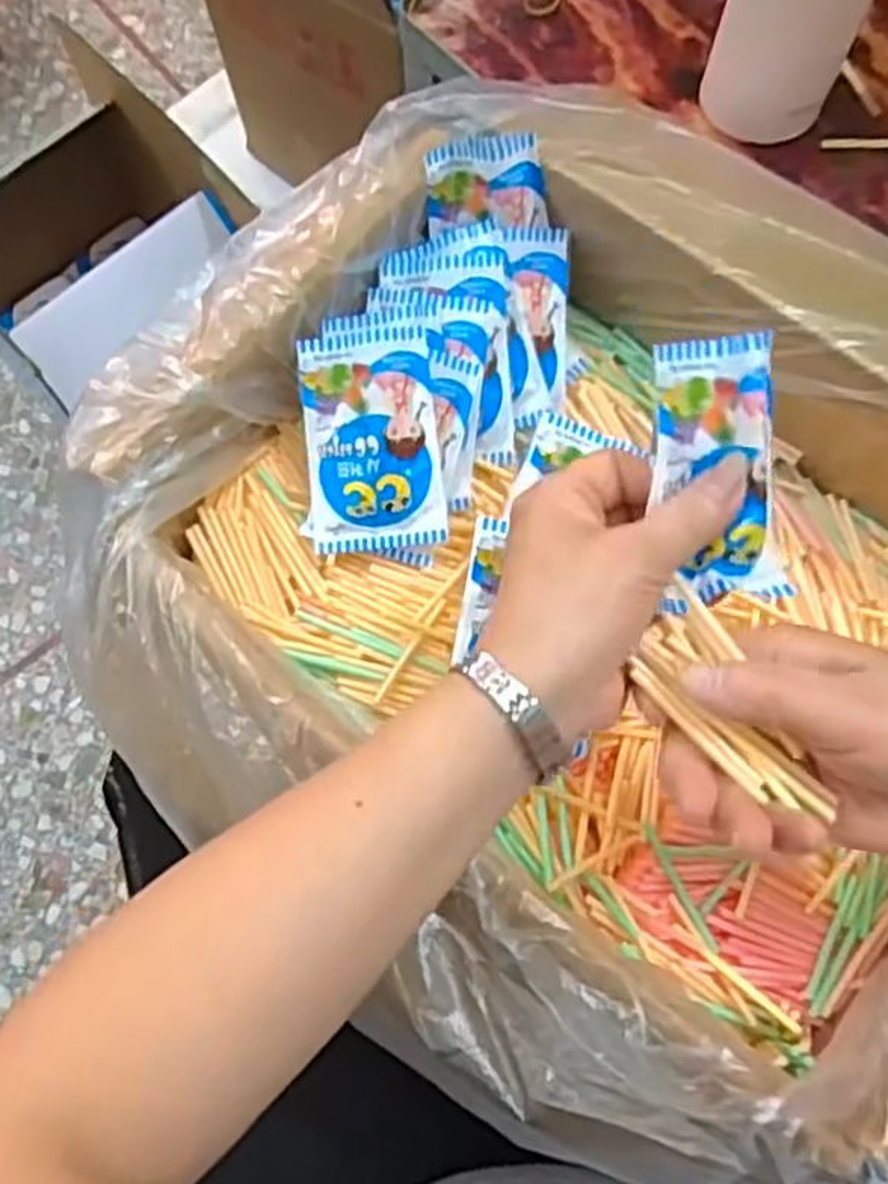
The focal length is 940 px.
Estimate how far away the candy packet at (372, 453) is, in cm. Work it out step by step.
Endpoints: (369, 325), (380, 552)
True size ≈ 11.2 cm
Size in pixels = √((380 - 369)² + (552 - 325)²) = 227 px
Depth = focal length · true size / size in pixels = 940 · 11.2 / 227 = 46.4 cm
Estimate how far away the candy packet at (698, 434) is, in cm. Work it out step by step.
Endpoints: (696, 339), (714, 602)
True size ≈ 9.9 cm
Size in pixels = √((714 - 696)² + (602 - 339)²) = 264 px
Depth = focal length · true size / size in pixels = 940 · 9.9 / 264 = 35.2 cm
